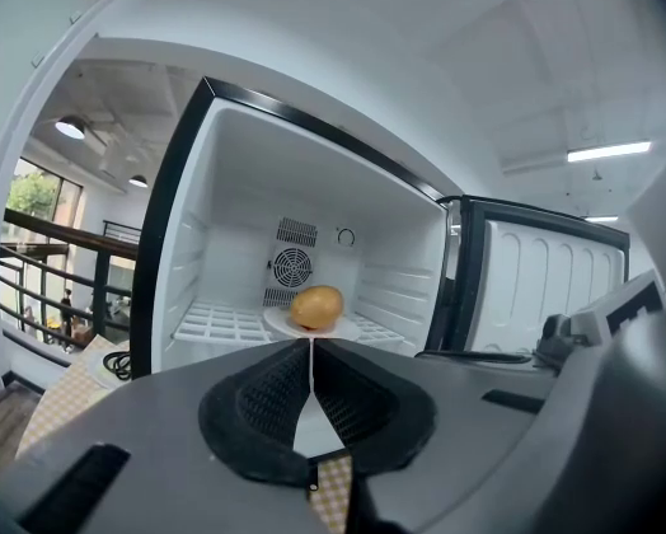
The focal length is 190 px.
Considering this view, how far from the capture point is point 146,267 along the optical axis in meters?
0.12

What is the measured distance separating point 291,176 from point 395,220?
0.23 metres

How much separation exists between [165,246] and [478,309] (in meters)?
0.41

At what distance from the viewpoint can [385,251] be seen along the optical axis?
1.383 ft

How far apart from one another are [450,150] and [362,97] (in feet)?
4.29

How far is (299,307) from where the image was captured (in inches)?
10.58

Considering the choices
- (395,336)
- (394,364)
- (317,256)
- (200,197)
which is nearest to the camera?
(394,364)

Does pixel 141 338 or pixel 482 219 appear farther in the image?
pixel 482 219

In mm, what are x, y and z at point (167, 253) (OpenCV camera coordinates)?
(-137, -8, 125)

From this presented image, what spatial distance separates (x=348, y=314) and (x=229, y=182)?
38.9cm

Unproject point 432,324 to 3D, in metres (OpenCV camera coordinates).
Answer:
(0.174, 0.102, 0.318)

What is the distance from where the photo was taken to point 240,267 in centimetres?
34.7

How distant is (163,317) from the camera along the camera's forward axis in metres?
0.13

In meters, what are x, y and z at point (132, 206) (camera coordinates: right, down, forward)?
(-3.061, -0.858, 1.935)

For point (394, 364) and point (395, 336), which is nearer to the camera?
point (394, 364)

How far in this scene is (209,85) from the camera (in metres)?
0.11

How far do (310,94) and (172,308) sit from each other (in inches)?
58.73

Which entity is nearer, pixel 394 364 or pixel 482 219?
pixel 394 364

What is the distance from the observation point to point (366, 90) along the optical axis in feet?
3.82

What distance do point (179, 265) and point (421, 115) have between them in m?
2.30

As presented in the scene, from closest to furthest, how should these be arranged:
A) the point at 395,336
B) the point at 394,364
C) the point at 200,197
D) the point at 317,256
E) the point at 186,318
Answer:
1. the point at 394,364
2. the point at 200,197
3. the point at 186,318
4. the point at 395,336
5. the point at 317,256

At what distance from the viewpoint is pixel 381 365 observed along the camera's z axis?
0.08 m

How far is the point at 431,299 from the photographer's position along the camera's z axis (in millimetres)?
320
